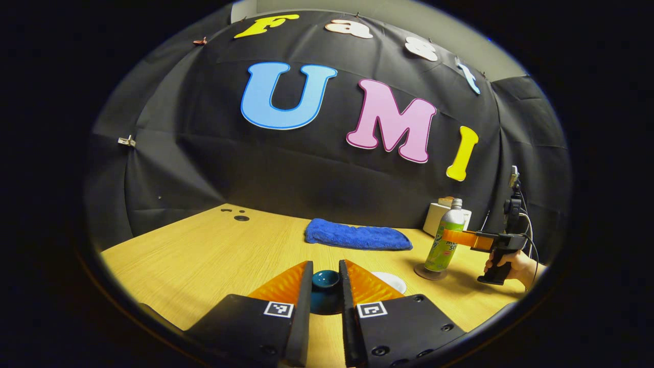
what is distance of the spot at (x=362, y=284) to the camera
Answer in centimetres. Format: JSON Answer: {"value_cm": 9.4}
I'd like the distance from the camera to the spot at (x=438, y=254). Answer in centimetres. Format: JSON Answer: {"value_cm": 27.5}
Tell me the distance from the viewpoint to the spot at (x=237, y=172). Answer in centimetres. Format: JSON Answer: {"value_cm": 56.8}
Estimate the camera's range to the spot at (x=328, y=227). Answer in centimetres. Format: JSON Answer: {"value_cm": 54.5}
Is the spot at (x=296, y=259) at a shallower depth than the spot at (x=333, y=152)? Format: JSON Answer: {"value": true}
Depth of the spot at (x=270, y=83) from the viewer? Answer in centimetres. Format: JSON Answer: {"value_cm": 46.6}
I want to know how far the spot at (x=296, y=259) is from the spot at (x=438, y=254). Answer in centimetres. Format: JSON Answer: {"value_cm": 31.4}
